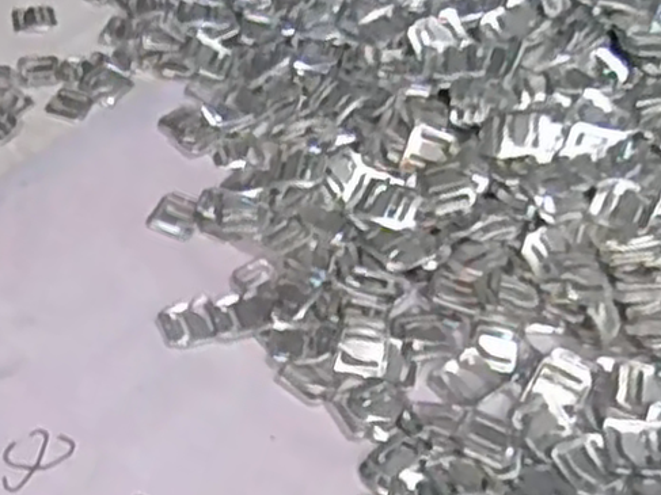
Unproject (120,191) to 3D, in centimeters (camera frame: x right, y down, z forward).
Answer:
(-14.1, -3.7, 61.9)

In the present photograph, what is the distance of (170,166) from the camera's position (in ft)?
2.103

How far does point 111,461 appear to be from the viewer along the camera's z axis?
0.495 metres

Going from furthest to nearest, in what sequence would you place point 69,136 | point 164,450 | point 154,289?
point 69,136, point 154,289, point 164,450

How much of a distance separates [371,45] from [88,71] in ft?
0.669

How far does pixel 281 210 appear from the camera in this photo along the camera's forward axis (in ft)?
2.009

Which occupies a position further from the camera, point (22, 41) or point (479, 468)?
point (22, 41)

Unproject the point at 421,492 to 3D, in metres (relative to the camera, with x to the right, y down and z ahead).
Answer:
(0.044, 0.126, 0.495)

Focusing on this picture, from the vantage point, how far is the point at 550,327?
59.6cm

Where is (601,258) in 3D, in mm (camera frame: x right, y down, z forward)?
(151, 8, 589)

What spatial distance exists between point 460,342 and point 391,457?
0.298 ft

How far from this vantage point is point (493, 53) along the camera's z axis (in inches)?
26.01

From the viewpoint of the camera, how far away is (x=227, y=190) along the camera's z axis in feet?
2.042

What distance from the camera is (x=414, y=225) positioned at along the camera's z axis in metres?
0.603

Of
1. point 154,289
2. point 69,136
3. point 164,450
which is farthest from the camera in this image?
point 69,136

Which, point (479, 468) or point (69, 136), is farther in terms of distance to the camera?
point (69, 136)

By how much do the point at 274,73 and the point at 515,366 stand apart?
0.271 meters

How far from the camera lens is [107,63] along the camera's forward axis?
0.702 m

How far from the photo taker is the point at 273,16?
0.729 metres

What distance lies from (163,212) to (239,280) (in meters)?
0.072

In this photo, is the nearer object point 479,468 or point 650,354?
point 479,468

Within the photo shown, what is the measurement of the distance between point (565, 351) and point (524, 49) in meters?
0.209

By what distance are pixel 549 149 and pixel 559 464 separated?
192 mm
